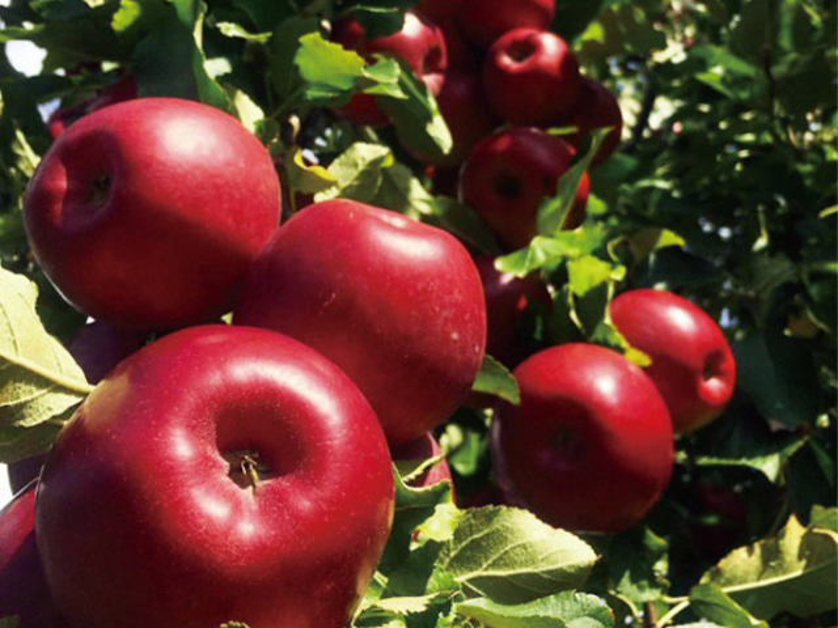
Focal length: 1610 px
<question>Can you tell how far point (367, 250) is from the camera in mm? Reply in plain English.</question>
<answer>The depth at point (367, 250) is 531 mm.</answer>
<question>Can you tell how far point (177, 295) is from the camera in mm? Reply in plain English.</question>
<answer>The depth at point (177, 295) is 521 mm.</answer>
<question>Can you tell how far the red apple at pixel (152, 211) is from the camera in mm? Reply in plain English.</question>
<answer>The depth at the red apple at pixel (152, 211) is 513 mm.</answer>
